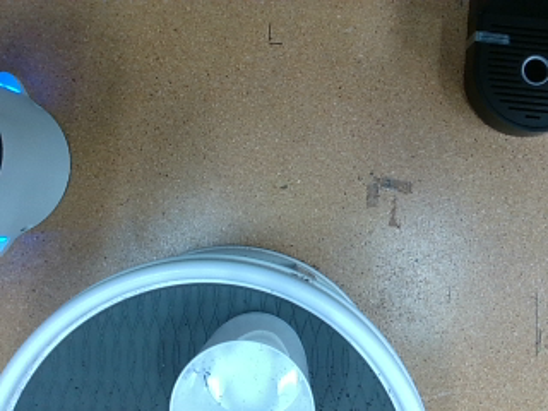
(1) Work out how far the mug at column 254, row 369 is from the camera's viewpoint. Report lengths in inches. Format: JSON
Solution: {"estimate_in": 10.3}
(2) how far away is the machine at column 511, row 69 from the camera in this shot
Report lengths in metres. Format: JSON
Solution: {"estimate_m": 0.496}
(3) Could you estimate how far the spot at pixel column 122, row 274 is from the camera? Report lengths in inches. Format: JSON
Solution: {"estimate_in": 13.4}
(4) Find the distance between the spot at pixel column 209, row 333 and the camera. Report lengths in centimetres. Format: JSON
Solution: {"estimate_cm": 34.5}
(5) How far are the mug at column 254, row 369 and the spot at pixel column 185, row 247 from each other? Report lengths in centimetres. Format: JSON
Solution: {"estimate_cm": 27.8}
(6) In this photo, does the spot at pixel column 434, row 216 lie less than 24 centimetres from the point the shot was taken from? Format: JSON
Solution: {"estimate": false}
